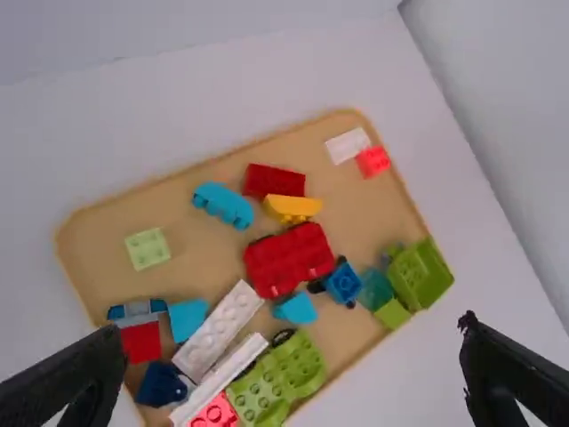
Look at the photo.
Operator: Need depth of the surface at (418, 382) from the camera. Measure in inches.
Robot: About 16 in.
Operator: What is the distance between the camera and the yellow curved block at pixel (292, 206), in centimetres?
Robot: About 36 cm.
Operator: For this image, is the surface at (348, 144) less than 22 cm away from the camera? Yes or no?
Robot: No.
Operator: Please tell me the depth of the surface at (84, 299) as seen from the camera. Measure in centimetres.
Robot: About 30 cm.
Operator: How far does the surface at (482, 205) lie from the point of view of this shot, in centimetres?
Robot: About 52 cm.
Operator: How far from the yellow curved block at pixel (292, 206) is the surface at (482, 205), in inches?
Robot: About 13 in.
